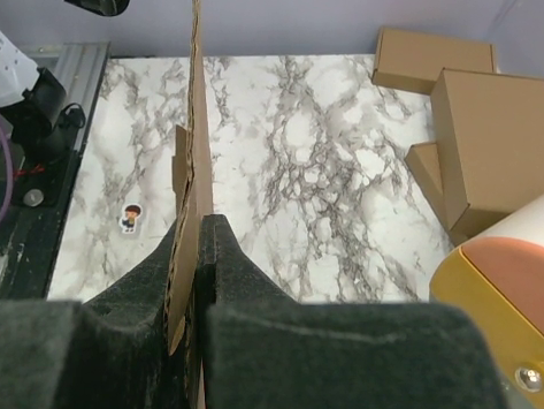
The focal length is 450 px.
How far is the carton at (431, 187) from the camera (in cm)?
65.7
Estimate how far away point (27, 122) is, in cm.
62.5
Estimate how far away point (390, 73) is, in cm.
78.4
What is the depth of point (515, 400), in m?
0.42
